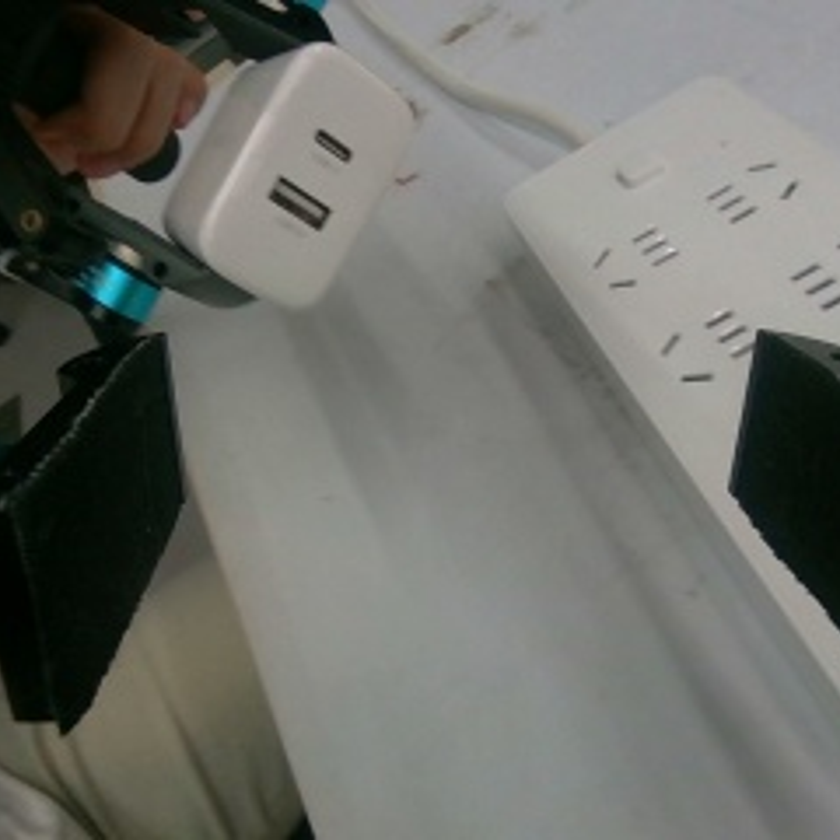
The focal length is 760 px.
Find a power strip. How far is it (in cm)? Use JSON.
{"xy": [701, 225], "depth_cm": 22.7}
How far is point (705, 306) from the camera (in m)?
0.212
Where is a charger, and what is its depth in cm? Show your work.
Location: (288, 169)
Opposite edges: (225, 279), (352, 61)
Span in the image = √((352 − 225)² + (279 − 61)²) = 252 px
True span ≈ 4.7 cm
Depth = focal length × true span ÷ span in the image = 760 × 4.7 ÷ 252 = 14.2 cm
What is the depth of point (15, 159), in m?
0.169
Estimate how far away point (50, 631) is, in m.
0.076
